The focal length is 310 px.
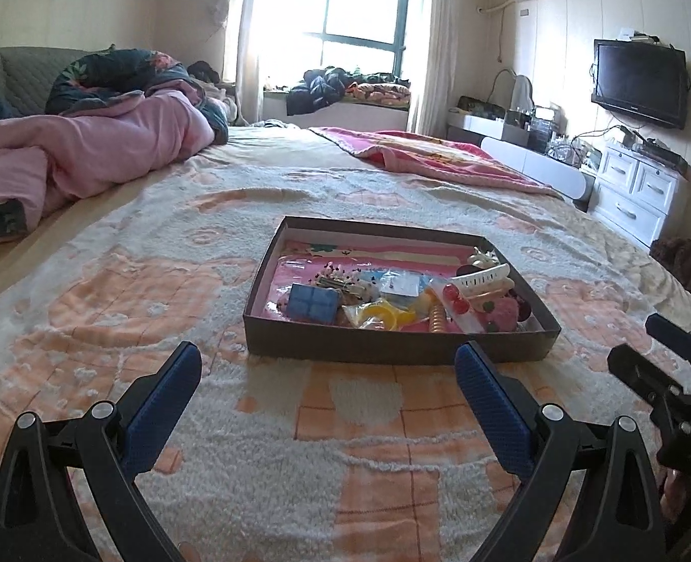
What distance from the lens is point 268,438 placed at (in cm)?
18.3

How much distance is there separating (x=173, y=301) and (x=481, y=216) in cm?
62.6

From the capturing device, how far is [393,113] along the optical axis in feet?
8.763

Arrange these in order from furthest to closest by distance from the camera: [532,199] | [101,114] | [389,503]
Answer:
[532,199] > [101,114] > [389,503]

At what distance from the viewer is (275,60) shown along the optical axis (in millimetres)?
2540

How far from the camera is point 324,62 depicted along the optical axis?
8.894ft

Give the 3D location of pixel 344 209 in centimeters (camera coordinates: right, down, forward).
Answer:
(-0.2, -13.2, 56.7)

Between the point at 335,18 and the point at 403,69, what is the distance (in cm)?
96.3

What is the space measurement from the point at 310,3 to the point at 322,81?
1122 mm

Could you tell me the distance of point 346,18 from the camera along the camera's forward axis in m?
2.517

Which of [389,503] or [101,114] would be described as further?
[101,114]

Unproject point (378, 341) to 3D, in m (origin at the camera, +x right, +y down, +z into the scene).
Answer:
(0.026, 0.048, 0.243)

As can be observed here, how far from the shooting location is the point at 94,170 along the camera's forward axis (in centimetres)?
49.3

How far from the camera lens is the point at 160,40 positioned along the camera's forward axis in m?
1.827

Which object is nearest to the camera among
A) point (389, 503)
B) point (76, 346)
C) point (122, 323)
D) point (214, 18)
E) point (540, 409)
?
point (540, 409)

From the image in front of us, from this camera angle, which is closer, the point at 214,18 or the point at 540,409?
the point at 540,409

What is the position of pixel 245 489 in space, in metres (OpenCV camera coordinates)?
(-0.056, 0.124, 0.148)

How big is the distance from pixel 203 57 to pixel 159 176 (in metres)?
2.281

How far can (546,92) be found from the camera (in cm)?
184.1

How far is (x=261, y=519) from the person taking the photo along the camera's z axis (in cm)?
13.4

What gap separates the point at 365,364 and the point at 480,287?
0.508 feet

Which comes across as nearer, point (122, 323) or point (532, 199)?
point (122, 323)

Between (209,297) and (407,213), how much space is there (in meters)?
0.412
